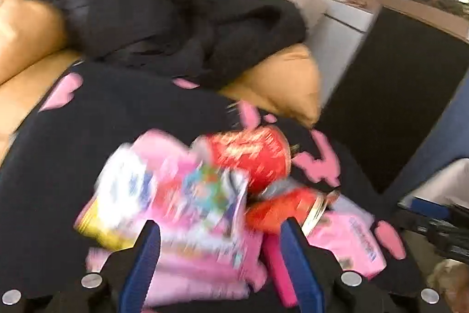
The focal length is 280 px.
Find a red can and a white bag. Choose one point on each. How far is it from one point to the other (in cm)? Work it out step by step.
Red can: at (249, 155), depth ~ 26.4 cm
White bag: at (460, 182), depth ~ 49.3 cm
Offset across the image ~ 56.0 cm
Depth offset = 49.3 - 26.4 = 22.9 cm
Distance = sqrt(offset across the image**2 + depth offset**2) = sqrt(56.0**2 + 22.9**2) = 60.5 cm
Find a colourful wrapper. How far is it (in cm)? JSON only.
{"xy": [203, 196], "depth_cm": 21.4}
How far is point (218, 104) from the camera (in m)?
0.429
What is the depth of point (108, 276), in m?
0.077
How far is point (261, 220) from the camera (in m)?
0.229
